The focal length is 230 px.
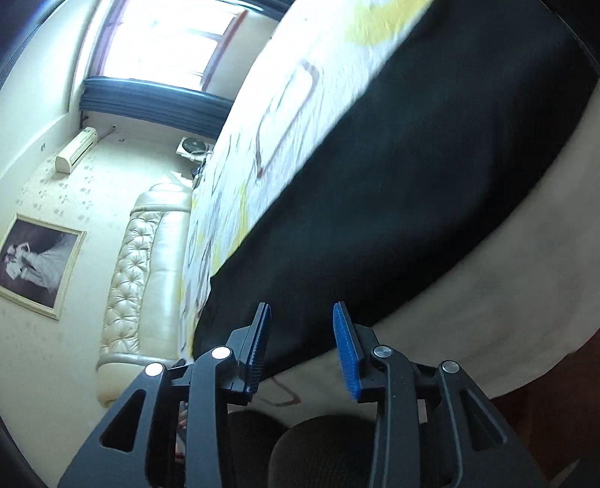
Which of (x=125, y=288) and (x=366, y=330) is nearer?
(x=366, y=330)

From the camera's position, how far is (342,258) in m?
0.162

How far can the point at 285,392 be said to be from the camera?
9.92 inches

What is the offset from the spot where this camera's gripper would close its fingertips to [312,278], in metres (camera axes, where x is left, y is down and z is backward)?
(-0.007, -0.013, -0.059)

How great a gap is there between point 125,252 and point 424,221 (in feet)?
6.247

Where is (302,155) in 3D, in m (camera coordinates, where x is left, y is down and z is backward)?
(-0.001, -0.121, -0.280)

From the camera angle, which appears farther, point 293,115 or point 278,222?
point 293,115

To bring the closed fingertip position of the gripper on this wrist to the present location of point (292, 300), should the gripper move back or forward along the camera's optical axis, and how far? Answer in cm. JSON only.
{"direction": "forward", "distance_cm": 7.6}

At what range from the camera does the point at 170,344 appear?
1.099 meters

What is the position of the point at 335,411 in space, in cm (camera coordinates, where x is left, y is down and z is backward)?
(-3.9, 19.2, -22.1)

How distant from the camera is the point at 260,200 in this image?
0.385 m

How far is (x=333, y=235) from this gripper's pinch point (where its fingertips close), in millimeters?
70

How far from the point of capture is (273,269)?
0.821ft

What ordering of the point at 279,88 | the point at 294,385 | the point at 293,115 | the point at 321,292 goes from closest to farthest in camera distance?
1. the point at 321,292
2. the point at 294,385
3. the point at 293,115
4. the point at 279,88

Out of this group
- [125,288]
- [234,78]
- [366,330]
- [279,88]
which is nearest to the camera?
[366,330]

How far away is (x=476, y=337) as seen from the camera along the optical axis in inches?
3.32

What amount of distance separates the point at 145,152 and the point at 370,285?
3407 millimetres

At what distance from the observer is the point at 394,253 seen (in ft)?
0.414

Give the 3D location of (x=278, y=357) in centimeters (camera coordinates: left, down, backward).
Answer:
(2.4, 10.9, -21.2)

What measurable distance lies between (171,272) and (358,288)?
1576 mm

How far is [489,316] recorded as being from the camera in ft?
0.262

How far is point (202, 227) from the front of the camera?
1045 millimetres

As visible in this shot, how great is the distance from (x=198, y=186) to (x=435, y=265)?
216.6 centimetres

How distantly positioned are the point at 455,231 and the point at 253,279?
244 mm

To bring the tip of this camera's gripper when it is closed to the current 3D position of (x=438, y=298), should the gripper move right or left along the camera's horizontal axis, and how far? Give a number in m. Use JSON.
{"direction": "right", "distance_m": 0.072}

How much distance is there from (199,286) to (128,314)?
2.755ft
